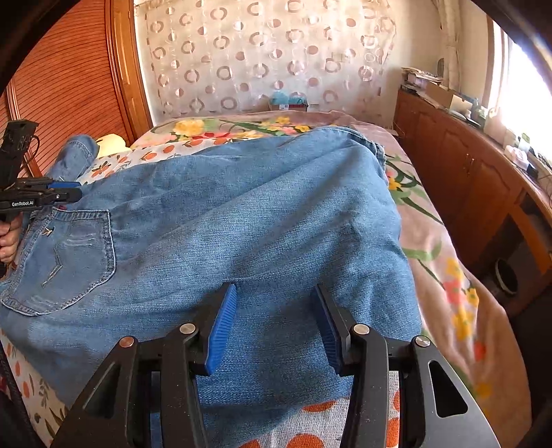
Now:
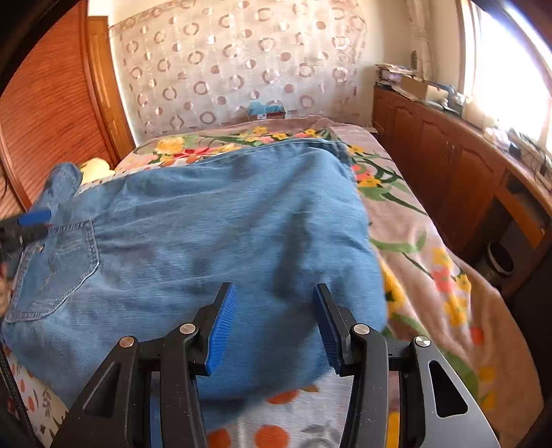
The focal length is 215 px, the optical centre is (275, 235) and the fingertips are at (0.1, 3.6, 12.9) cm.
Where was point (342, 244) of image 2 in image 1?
[385, 248]
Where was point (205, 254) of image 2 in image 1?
[245, 250]
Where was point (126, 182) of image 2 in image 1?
[155, 171]
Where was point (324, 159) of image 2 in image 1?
[367, 156]
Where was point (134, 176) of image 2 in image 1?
[165, 164]
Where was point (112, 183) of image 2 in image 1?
[137, 170]
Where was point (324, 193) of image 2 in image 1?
[367, 193]
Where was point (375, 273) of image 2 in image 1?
[411, 280]
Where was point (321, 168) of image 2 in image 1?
[365, 165]
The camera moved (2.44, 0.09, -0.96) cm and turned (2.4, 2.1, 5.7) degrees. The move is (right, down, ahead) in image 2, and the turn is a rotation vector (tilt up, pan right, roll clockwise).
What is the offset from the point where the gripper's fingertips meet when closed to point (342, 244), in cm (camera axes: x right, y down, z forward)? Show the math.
Match in image 1: (385, 248)
Lens distortion: too large to triangulate
Estimated depth ≈ 15.1 cm
Right of the camera ≈ 4.9 cm
Down from the camera ≈ 0.7 cm
From the fingertips = (right, down, depth) - fingertips = (4.9, 0.7, 15.1) - (0.1, 3.6, 12.9) = (4.8, -2.9, 2.2) cm
Is that point where the fingertips would close? no
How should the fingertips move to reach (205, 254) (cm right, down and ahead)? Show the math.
Match in image 1: (245, 250)
Lens distortion: too large to triangulate
Estimated depth ≈ 14.5 cm
Right of the camera ≈ -4.9 cm
Down from the camera ≈ 1.3 cm
From the fingertips = (right, down, depth) - fingertips = (-4.9, 1.3, 14.5) - (0.1, 3.6, 12.9) = (-5.0, -2.3, 1.6) cm
Is that point where the fingertips would close? no
